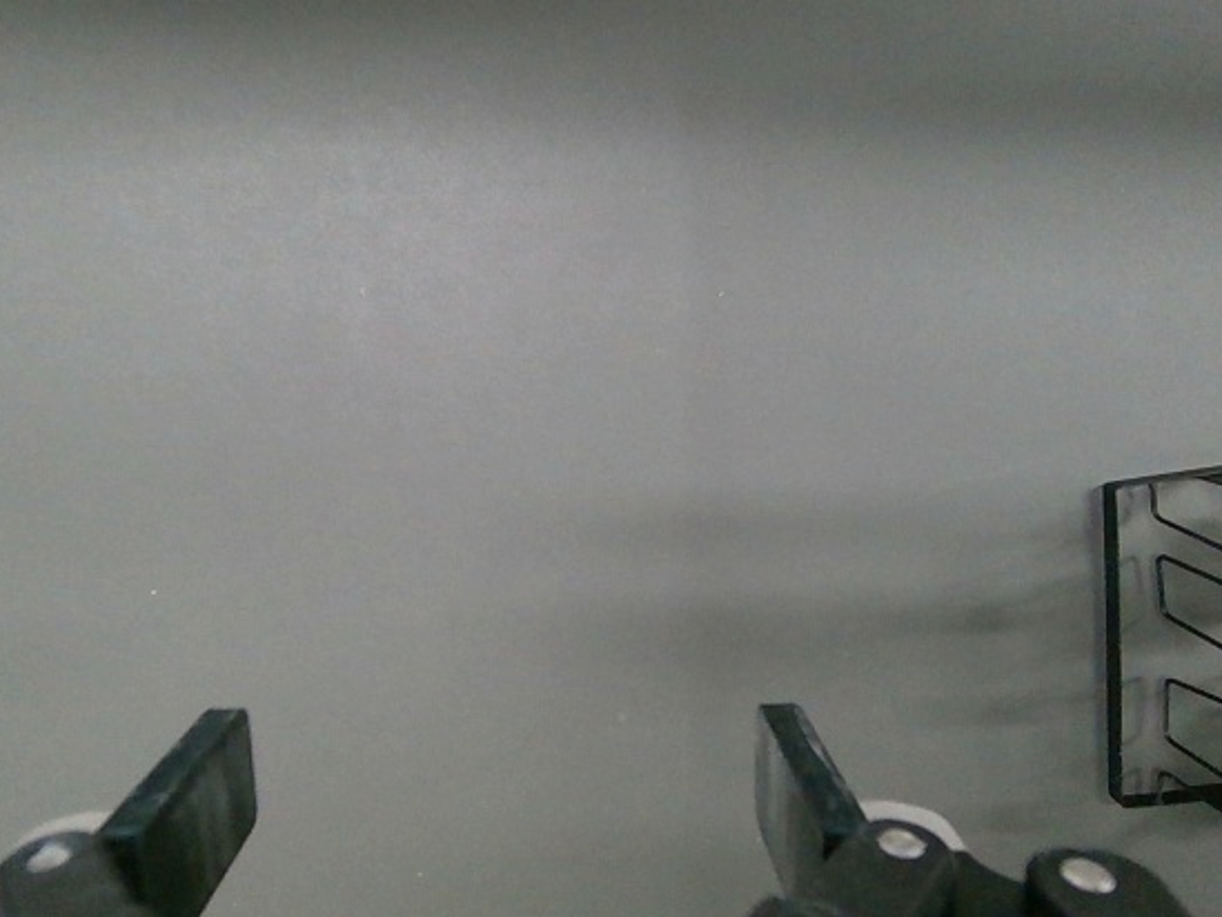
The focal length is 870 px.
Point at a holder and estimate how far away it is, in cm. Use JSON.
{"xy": [1191, 637], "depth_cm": 58.2}
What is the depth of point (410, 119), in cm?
54.1
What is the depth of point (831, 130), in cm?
54.1
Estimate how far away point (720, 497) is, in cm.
57.1
